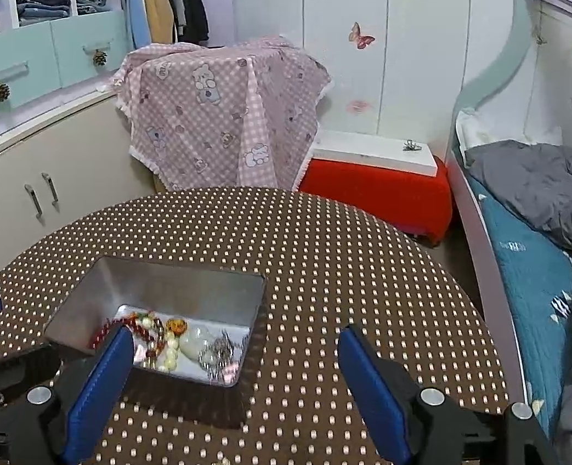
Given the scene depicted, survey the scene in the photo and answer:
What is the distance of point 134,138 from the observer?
1031 millimetres

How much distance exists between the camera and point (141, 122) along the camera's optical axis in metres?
1.04

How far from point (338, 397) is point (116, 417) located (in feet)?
0.54

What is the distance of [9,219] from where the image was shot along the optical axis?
2.083 feet

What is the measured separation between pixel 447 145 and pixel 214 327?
5.317 feet

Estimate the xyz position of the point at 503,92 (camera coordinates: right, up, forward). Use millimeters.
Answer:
(1063, 657, 1268)

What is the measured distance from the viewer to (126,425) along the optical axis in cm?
19.4

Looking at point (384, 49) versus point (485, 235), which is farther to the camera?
point (384, 49)

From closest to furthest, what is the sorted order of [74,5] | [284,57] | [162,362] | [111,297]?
[162,362]
[111,297]
[74,5]
[284,57]

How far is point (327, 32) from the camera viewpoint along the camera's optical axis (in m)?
1.39

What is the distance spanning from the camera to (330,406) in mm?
221

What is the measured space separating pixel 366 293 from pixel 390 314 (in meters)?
0.03

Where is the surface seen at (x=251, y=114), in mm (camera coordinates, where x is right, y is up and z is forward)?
(-91, 342, 935)

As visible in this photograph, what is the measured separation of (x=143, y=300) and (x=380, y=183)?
125.3 cm

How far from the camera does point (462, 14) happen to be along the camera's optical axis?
45.36 inches

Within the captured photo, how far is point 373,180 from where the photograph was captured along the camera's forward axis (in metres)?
1.38

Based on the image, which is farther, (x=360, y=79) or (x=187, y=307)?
(x=360, y=79)

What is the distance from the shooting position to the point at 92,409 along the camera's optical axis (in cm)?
6.7

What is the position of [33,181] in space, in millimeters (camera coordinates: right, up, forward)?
(-651, 142, 699)

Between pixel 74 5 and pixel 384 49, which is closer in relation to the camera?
pixel 74 5

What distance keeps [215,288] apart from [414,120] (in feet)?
5.12

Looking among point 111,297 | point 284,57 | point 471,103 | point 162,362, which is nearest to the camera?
point 162,362

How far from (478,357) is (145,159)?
3.744 ft
